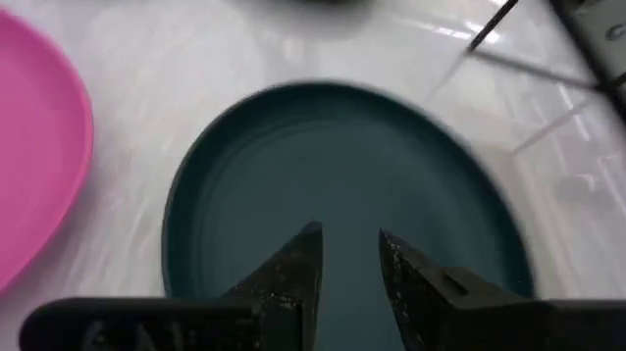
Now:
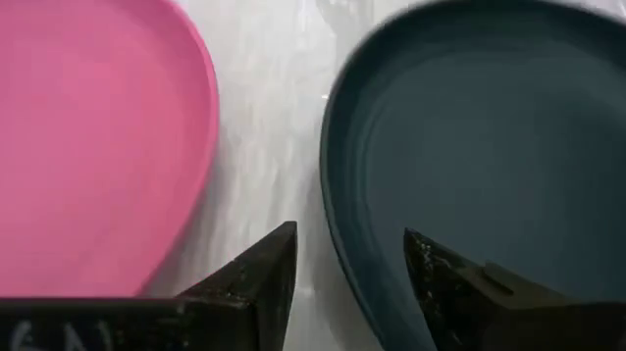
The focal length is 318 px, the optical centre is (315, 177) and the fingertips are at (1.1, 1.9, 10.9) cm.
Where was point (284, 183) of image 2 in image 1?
[148, 220]
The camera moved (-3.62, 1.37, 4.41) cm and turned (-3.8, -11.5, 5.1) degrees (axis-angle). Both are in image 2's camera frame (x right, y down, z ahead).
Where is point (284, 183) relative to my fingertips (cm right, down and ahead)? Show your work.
Same point in image 1: (148, 220)
Lens distortion: small
Without the rotation = (148, 220) rotated by (3.8, 11.5, -5.1) degrees = (227, 207)
Disparity in x = 227 − 284 = -57 px
Pixels from centre = 227 − 315 = -88 px
Depth = (focal length × move right − pixels from centre × move ahead) / disparity = (318 × (-3.62) − (-88) × 4.41) / (-57) = (-1151.16 − (-388.08)) / (-57) = -763.08 / (-57) = 13.4 cm
Right of the camera = (x − centre x) × depth / focal length = (284 − 315) × 13.4 / 318 = -1.3 cm
Down from the camera = (y − centre y) × depth / focal length = (183 − 177) × 13.4 / 318 = 0.3 cm
From the fingertips = (right, down, depth) − fingertips = (-1.3, 0.3, 13.4) − (1.1, 1.9, 10.9) = (-2.4, -1.6, 2.5) cm
Between the fingers? no
